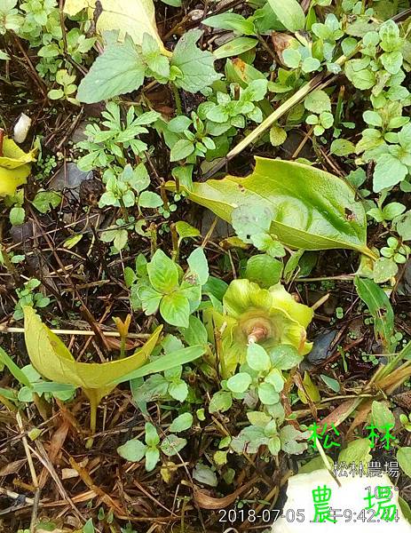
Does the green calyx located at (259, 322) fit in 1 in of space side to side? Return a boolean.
false
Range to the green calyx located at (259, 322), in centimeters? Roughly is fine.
48 cm
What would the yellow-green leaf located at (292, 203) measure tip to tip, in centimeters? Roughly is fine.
11 cm
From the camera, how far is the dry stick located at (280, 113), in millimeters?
518 mm
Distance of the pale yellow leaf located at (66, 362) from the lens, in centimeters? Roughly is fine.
45 cm
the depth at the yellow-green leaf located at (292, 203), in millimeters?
504 mm
